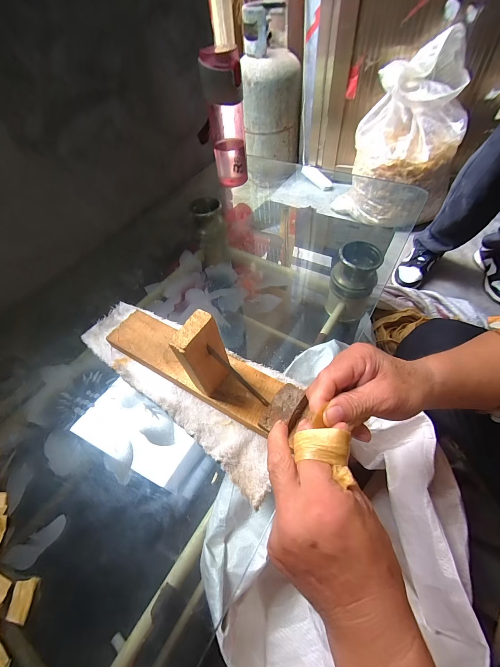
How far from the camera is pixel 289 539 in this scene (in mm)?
176

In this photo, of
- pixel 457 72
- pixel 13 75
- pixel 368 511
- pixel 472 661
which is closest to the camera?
pixel 368 511

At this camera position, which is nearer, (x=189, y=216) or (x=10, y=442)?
(x=10, y=442)

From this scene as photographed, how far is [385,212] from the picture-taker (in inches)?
47.74

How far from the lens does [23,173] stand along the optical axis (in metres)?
0.41

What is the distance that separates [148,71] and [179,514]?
2.241 ft

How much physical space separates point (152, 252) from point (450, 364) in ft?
1.60

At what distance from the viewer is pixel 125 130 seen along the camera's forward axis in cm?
51.0

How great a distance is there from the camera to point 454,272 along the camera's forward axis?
110.1 cm

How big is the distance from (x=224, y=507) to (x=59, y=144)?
21.81 inches

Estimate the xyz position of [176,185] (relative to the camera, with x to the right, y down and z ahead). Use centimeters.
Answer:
(-16.4, -33.2, 65.0)

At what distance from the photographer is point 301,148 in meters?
1.66

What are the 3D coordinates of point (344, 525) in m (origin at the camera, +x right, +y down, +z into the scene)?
(0.054, 0.110, 0.166)

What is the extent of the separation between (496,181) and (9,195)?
1.06 m

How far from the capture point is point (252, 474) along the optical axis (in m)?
0.29

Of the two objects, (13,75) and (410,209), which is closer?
(13,75)

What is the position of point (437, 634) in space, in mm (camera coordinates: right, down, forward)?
(199, 320, 310)

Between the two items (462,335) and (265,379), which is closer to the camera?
(265,379)

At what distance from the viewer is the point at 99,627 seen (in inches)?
20.59

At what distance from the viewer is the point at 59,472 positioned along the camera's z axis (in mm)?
309

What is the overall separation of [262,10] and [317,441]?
168.7 cm

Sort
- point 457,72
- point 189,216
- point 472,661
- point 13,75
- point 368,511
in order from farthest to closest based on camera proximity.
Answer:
point 457,72 > point 189,216 > point 13,75 > point 472,661 > point 368,511

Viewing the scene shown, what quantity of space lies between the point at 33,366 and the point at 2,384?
40 millimetres
